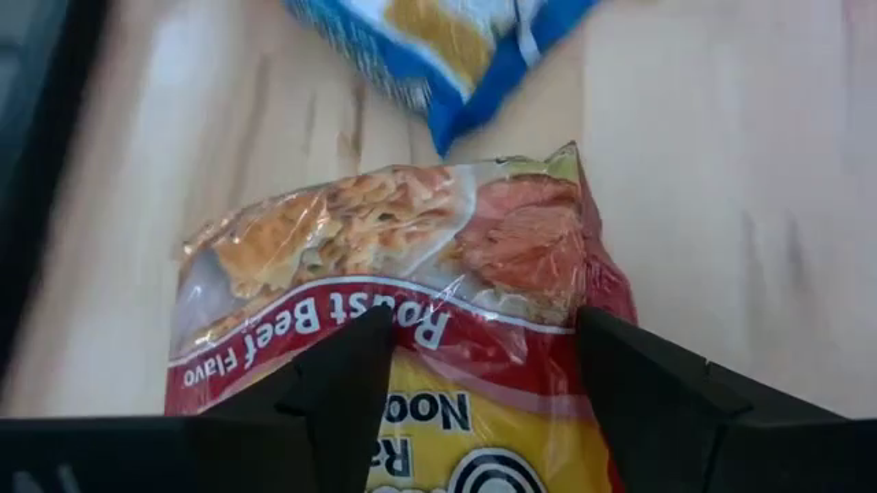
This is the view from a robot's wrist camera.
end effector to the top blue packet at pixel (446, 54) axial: 0.06 m
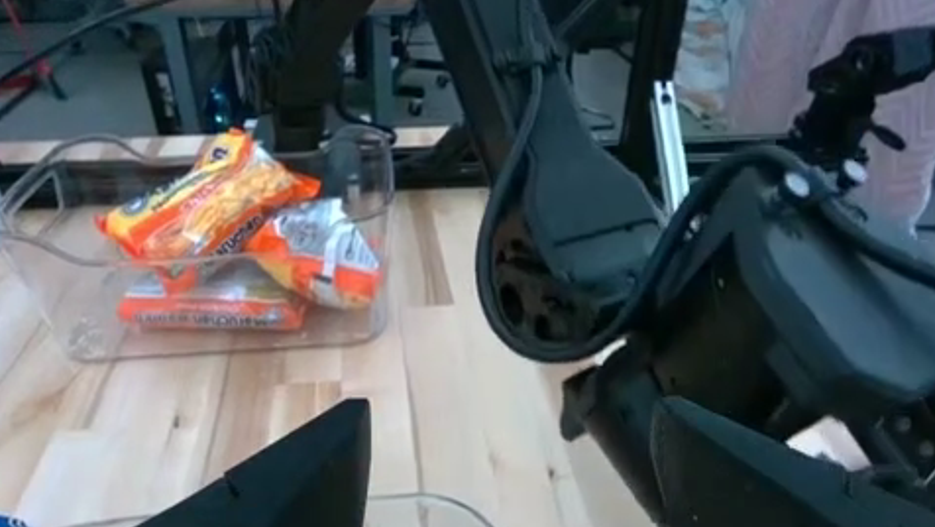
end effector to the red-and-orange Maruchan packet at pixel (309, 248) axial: 0.34 m
